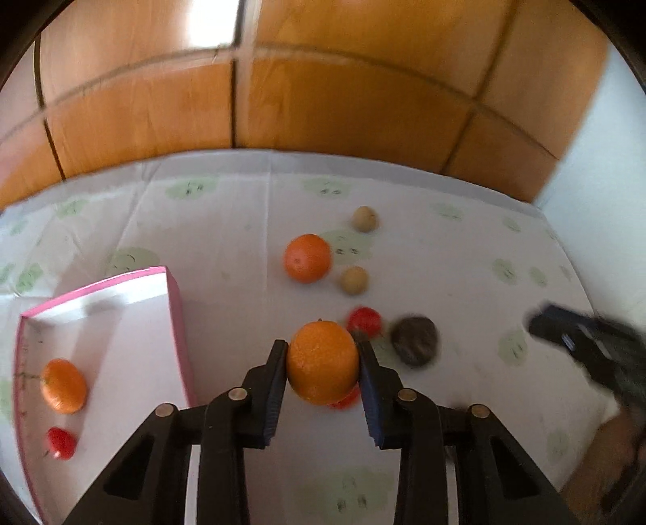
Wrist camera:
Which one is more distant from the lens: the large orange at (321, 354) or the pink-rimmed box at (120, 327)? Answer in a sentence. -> I think the pink-rimmed box.
